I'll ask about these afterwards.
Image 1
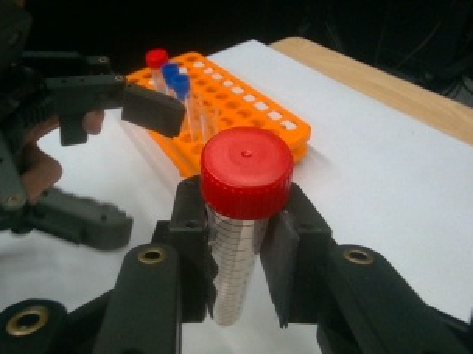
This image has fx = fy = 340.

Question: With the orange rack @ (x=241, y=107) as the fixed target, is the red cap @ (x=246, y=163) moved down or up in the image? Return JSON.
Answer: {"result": "up"}

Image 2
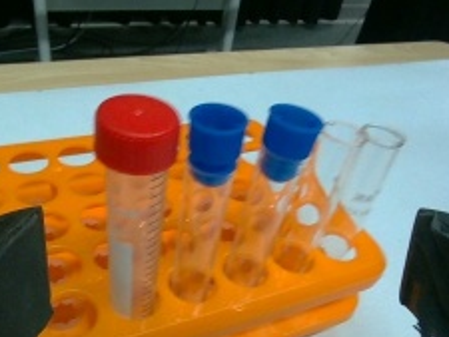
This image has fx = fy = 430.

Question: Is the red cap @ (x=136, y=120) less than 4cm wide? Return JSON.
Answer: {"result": true}

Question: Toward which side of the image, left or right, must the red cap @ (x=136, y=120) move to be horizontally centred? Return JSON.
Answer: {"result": "right"}

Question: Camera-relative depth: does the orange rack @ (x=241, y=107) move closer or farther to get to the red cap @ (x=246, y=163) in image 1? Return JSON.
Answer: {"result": "closer"}

